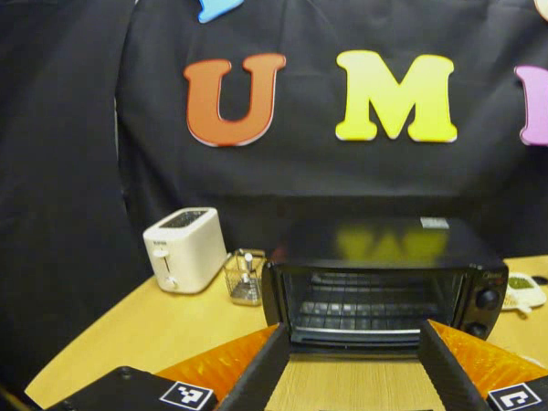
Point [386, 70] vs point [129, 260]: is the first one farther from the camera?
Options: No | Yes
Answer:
No
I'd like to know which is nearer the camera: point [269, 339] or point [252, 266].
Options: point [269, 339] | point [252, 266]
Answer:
point [269, 339]
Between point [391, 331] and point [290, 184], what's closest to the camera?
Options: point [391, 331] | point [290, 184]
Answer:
point [391, 331]
